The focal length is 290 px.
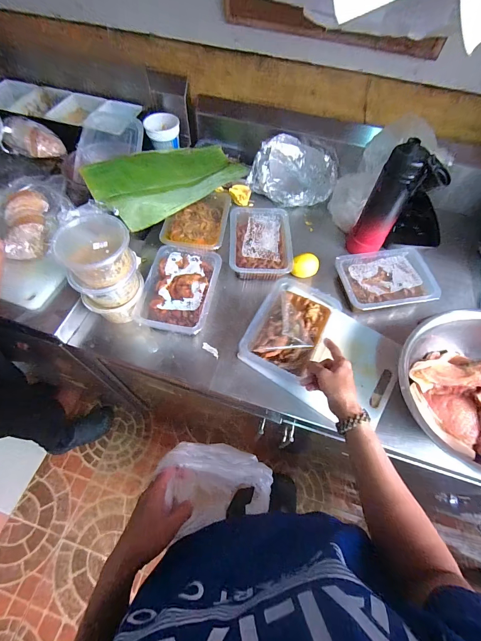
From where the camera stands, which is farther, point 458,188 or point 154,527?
point 458,188

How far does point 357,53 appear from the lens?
0.614 m

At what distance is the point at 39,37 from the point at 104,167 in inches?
20.14

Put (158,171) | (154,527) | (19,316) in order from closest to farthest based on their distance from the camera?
(154,527), (19,316), (158,171)

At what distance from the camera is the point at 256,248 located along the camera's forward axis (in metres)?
0.654

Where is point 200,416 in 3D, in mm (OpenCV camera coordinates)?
(-172, 418, 1270)

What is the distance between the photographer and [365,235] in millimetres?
647

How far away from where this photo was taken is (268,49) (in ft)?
2.139

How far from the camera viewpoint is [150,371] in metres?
0.603

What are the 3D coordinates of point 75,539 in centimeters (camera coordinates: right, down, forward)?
(-60.5, 80.7, 107.4)

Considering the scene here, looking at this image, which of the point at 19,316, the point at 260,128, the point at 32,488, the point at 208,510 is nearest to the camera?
the point at 208,510

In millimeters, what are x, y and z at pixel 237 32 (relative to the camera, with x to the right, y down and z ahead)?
(-6, -631, 640)

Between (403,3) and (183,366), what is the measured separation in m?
0.678

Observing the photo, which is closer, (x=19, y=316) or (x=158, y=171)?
(x=19, y=316)

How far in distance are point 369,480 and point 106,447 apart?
112.8cm

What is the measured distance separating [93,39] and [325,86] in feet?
1.975

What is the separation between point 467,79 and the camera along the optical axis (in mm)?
579

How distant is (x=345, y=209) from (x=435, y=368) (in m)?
0.417

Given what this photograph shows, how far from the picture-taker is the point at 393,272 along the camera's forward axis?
2.066 feet

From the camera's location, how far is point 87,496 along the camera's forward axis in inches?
44.02

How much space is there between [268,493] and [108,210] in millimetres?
684

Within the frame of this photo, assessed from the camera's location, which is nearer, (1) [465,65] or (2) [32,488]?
(1) [465,65]

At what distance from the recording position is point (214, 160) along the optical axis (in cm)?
76.9
